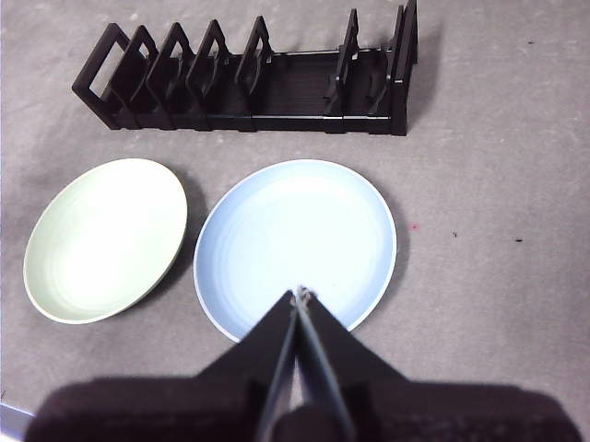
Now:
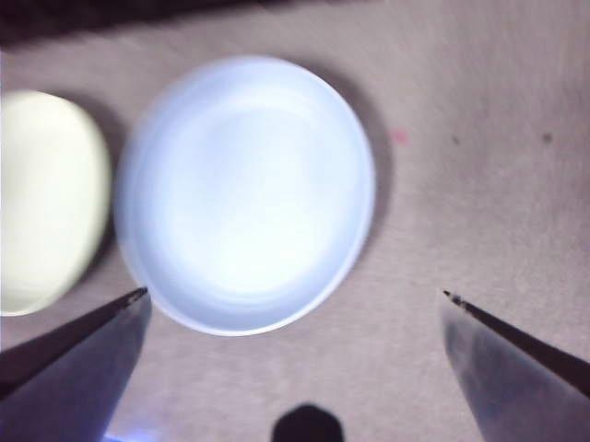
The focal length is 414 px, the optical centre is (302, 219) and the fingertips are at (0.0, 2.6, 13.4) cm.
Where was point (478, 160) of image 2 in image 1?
[471, 250]
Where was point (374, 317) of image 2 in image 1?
[386, 357]
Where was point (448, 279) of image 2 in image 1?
[446, 332]
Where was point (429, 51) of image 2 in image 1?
[439, 176]
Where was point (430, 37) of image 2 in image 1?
[441, 168]
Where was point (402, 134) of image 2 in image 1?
[415, 224]
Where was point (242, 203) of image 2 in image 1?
[292, 256]
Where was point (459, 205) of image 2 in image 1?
[457, 278]
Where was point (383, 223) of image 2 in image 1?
[399, 285]
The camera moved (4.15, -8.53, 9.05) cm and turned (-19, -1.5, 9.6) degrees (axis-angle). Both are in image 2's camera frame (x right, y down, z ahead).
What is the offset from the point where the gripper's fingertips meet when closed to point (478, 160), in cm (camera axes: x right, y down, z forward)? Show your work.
Match in image 1: (471, 250)
Lens distortion: small
With the camera's turn undone = (471, 250) rotated by (19, 1.5, -9.6) degrees = (482, 79)
Parallax in y = 79 - 160 = -81 px
Pixels from centre = 79 - 219 = -140 px
Depth = (focal length * move down - pixels from centre * move ahead) / parallax = (414 * (-8.53) - (-140) * 9.05) / (-81) = (-3531.42 - (-1267)) / (-81) = -2264.42 / (-81) = 28.0 cm
Right of the camera = (x - centre x) * depth / focal length = (478 - 302) * 28.0 / 414 = 11.9 cm
Down from the camera = (y - centre y) * depth / focal length = (160 - 219) * 28.0 / 414 = -4.0 cm
Offset = (right, down, depth) - fingertips = (11.9, -4.0, 28.0) - (0.0, 2.6, 13.4) = (11.9, -6.6, 14.6) cm
Would closing now pinch that exact spot? no
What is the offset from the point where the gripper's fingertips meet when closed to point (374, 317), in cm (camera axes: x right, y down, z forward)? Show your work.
Match in image 1: (386, 357)
Lens distortion: small
With the camera's turn undone = (386, 357) rotated by (19, 1.5, -9.6) degrees = (403, 200)
Parallax in y = 200 - 317 = -117 px
Pixels from centre = 200 - 219 = -19 px
Depth = (focal length * move down - pixels from centre * move ahead) / parallax = (414 * (-8.53) - (-19) * 9.05) / (-117) = (-3531.42 - (-171.95)) / (-117) = -3359.47 / (-117) = 28.7 cm
Right of the camera = (x - centre x) * depth / focal length = (374 - 302) * 28.7 / 414 = 5.0 cm
Down from the camera = (y - centre y) * depth / focal length = (317 - 219) * 28.7 / 414 = 6.8 cm
Offset = (right, down, depth) - fingertips = (5.0, 6.8, 28.7) - (0.0, 2.6, 13.4) = (5.0, 4.2, 15.3) cm
Would closing now pinch that exact spot? no
